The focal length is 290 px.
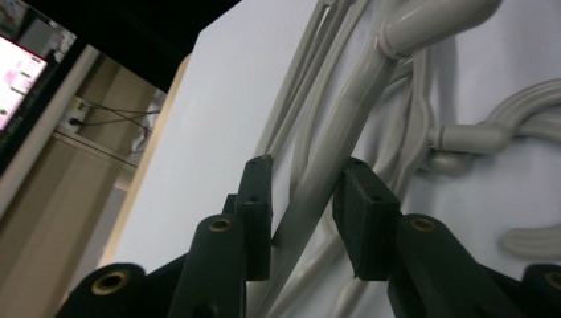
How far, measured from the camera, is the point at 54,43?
1.513m

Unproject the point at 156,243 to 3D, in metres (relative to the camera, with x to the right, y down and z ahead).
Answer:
(-0.133, 0.090, 0.306)

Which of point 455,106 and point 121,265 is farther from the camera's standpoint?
point 455,106

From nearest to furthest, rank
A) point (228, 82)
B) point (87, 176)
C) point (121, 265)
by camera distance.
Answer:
1. point (121, 265)
2. point (228, 82)
3. point (87, 176)

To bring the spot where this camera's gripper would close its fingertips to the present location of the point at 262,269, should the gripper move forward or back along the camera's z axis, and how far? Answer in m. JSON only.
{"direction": "back", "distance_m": 0.032}

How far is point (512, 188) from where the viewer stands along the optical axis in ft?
0.423

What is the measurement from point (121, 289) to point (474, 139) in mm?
143

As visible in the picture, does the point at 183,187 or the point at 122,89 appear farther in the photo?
the point at 122,89

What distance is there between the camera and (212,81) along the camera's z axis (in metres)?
0.395

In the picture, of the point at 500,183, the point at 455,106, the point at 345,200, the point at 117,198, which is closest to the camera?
the point at 345,200

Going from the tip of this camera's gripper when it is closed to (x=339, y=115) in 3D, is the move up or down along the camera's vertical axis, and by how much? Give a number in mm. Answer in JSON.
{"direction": "up", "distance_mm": 21}

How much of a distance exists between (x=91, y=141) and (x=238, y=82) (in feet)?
4.605

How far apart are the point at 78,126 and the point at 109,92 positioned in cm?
23.7

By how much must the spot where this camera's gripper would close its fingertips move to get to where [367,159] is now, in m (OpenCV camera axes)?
(0.046, -0.007, 0.071)

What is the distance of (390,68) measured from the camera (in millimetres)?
83

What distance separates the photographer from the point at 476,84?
0.161 m

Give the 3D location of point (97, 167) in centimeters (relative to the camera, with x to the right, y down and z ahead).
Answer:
(-92.9, 4.3, 144.5)

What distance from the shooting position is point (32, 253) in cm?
124.2

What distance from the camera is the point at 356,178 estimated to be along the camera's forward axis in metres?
0.085

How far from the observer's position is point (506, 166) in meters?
0.134

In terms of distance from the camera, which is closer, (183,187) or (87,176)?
(183,187)

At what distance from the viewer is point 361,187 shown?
0.263ft

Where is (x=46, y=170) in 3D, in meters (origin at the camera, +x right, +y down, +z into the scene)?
(-1.061, 0.051, 1.292)

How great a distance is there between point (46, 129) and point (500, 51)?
5.339ft

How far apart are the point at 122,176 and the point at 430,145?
167.3 cm

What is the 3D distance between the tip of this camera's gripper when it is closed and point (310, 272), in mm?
81
